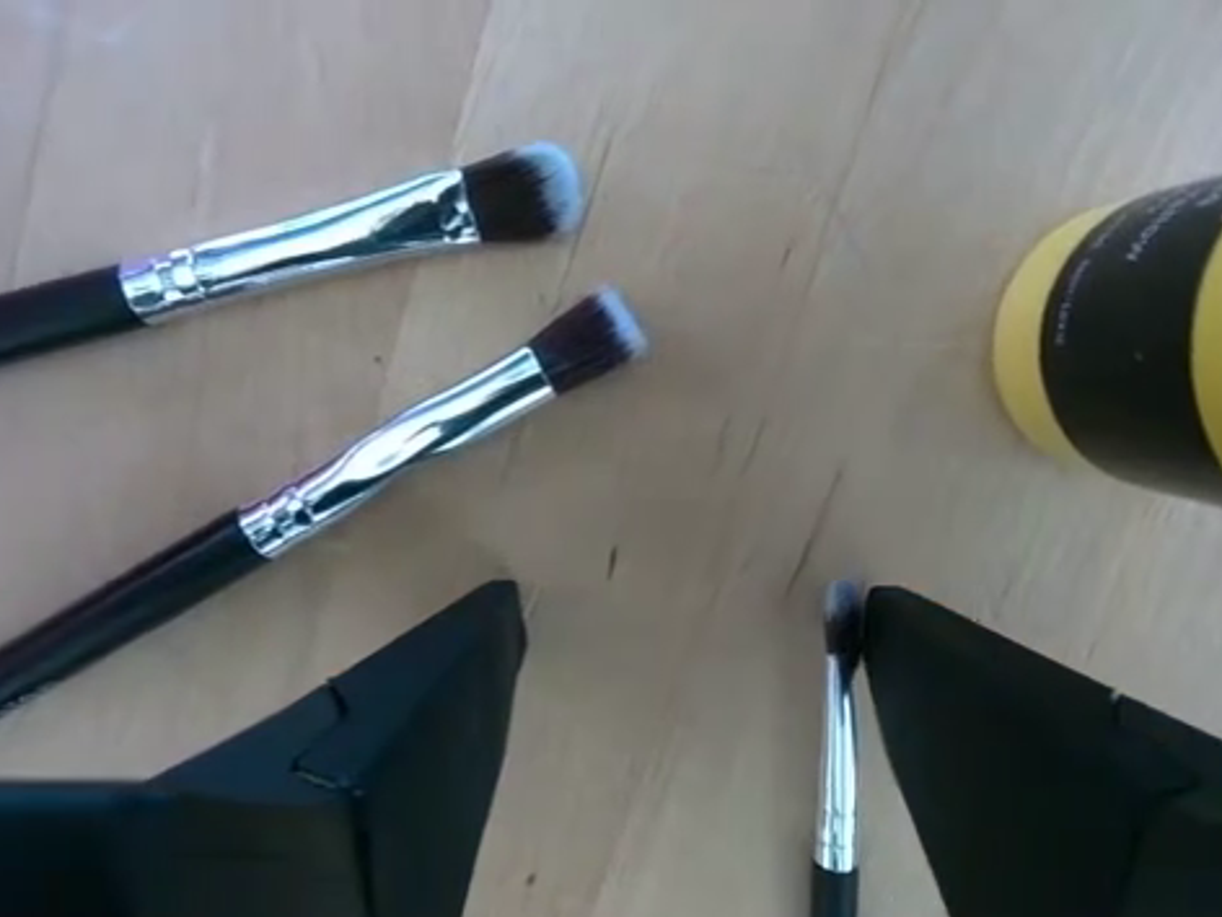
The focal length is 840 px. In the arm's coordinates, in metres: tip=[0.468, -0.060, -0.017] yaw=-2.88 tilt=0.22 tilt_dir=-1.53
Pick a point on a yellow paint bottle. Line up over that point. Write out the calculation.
Yellow paint bottle: pixel (1215, 322)
Spot straight below the gripper: (688, 620)
Gap right in the image ≈ 0.037 m
Gap up in the image ≈ 0.037 m
Image right, in the arm's axes = (cos(yaw), sin(yaw)) = (cos(-2.88), sin(-2.88)) = (-0.966, -0.259)
Image up, in the arm's axes = (-sin(yaw), cos(yaw)) = (0.259, -0.966)
Move = gap right × image right + gap up × image up = 0.037 × (-0.966, -0.259) + 0.037 × (0.259, -0.966) = (-0.026, -0.045) m
Goal = tip + move = (0.468, -0.060) + (-0.026, -0.045) = (0.442, -0.105) m
Length of the move = √((-0.026)² + (-0.045)²) = 0.052 m
Lined up already (within 0.02 m)? 0.052 ≥ 0.02, so no
